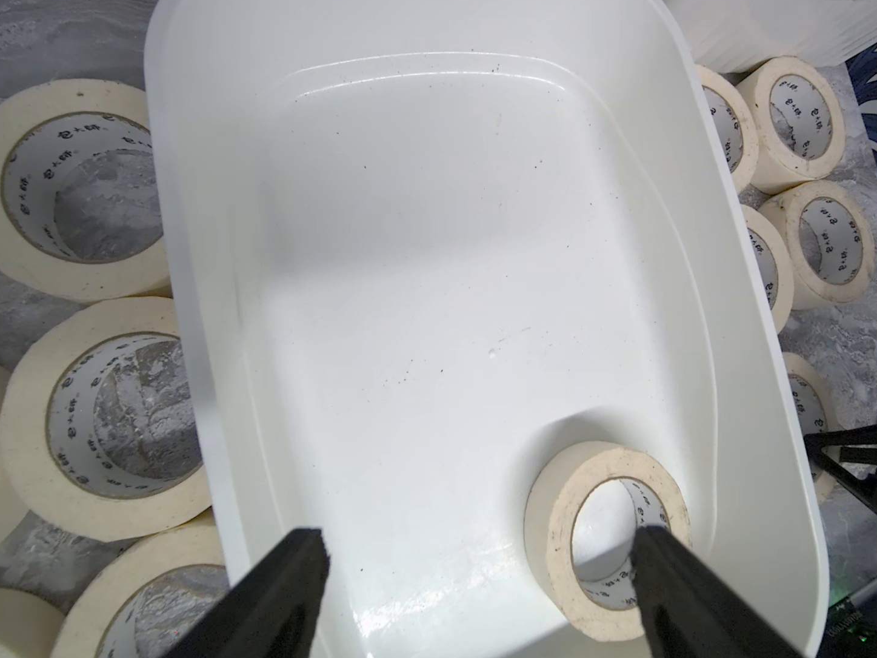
Q1. lateral/vertical alignment correction for the roll seen at 65,121
A1. Left by 8.9 inches, up by 3.1 inches

Q2. The roll seen at 65,121: how far in front of the fingers, along the direction the hand points?
A2. 7.2 inches

